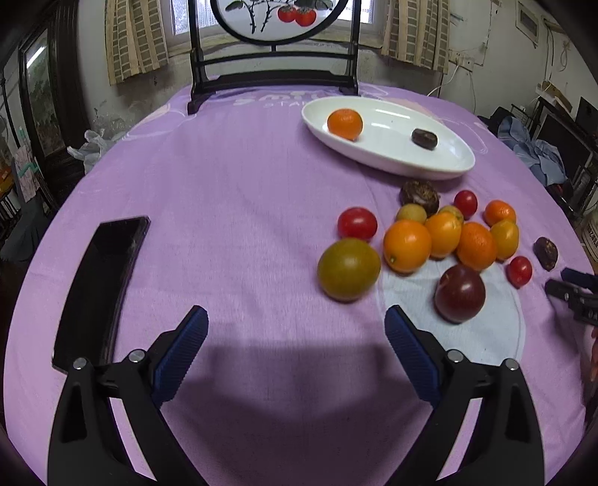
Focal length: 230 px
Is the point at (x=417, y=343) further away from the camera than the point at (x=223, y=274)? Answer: No.
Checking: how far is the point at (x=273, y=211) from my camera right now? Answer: Roughly 19.1 cm.
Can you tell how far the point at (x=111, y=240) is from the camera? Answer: Roughly 16.4 cm.
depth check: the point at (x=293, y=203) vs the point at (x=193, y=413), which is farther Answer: The point at (x=293, y=203).
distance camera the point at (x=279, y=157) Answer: Roughly 24.6 cm.
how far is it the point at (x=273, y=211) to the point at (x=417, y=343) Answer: Roughly 15.0 cm.
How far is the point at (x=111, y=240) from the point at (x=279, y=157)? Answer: Roughly 19.8 cm.
